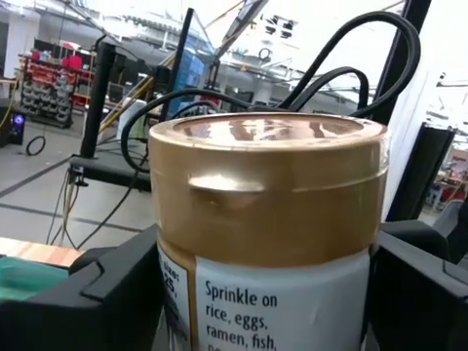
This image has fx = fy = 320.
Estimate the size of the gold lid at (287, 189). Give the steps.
Actual size ≈ 4.7 cm
Opposite edges: (153, 189), (382, 189)
Apparent size = 382 − 153 = 229 px
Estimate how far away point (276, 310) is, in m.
0.062
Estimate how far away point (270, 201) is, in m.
0.055
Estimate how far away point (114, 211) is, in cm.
295.1
